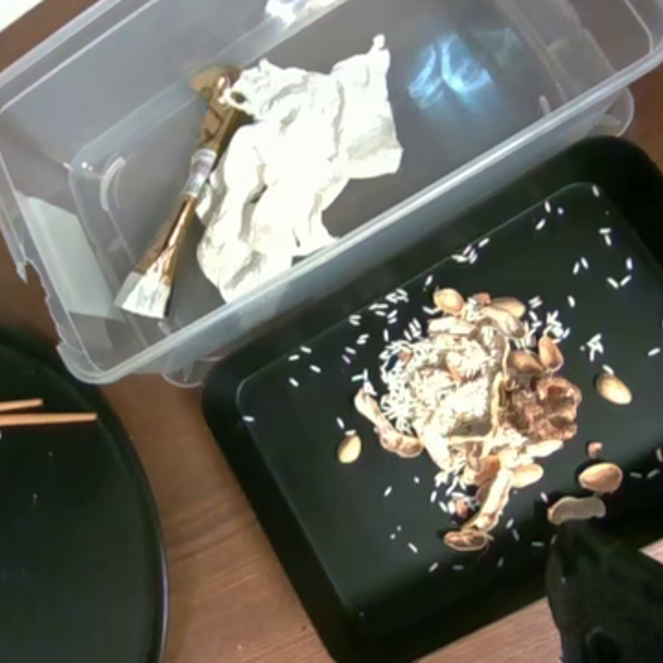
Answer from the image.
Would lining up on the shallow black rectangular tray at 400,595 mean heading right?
Yep.
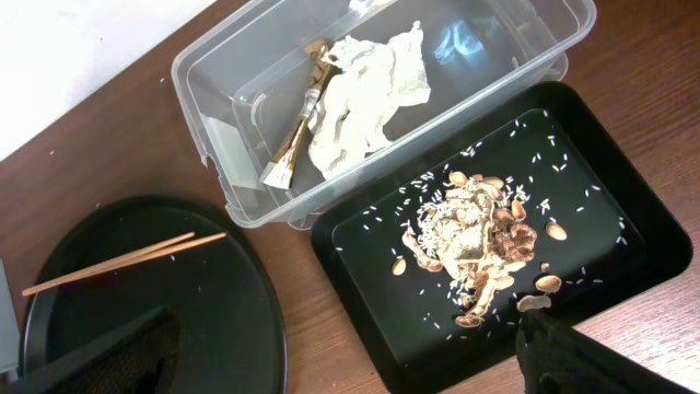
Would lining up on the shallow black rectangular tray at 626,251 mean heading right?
Yep.
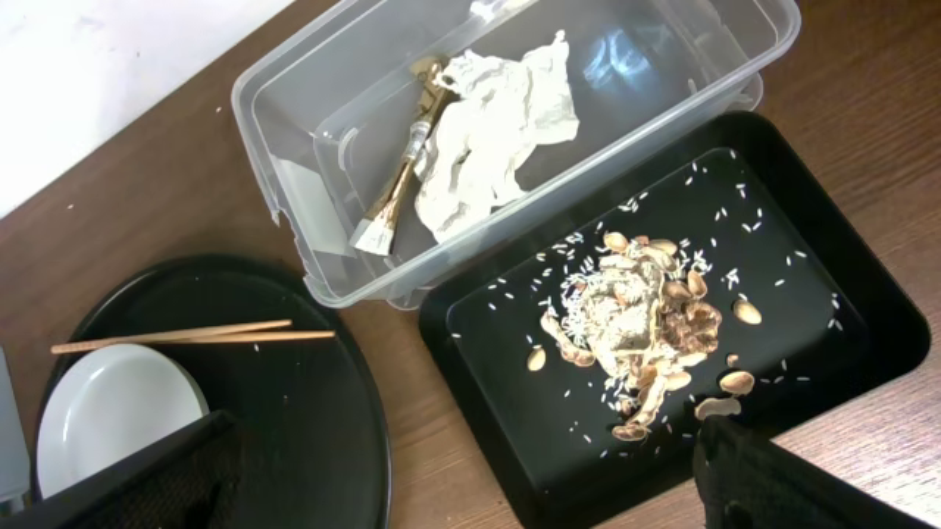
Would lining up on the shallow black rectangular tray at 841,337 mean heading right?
Yep.
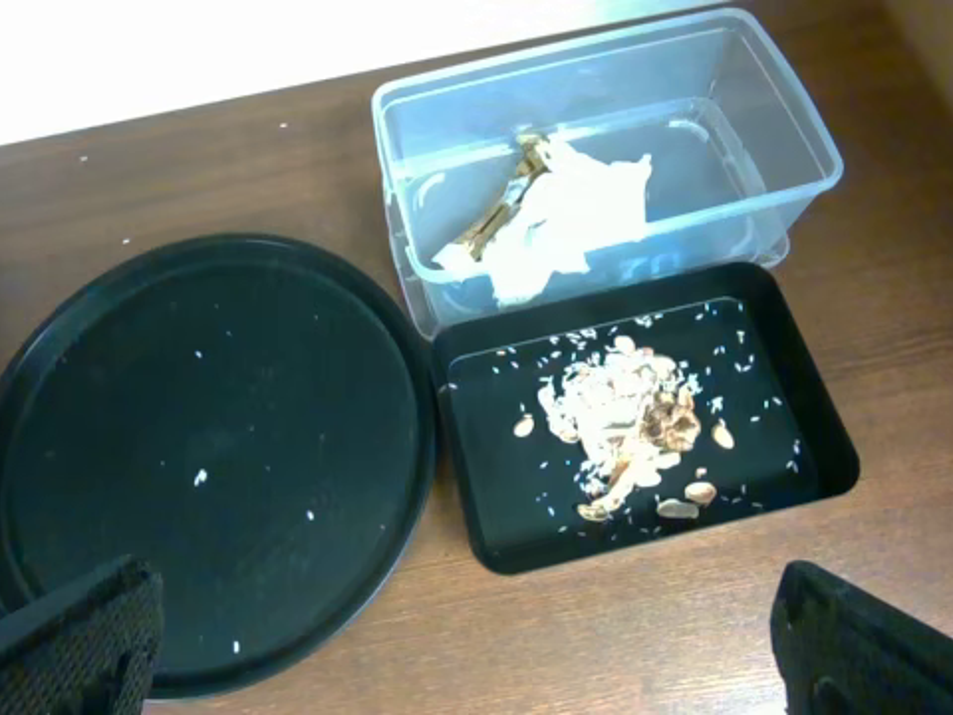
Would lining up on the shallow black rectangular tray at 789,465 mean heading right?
Yep.
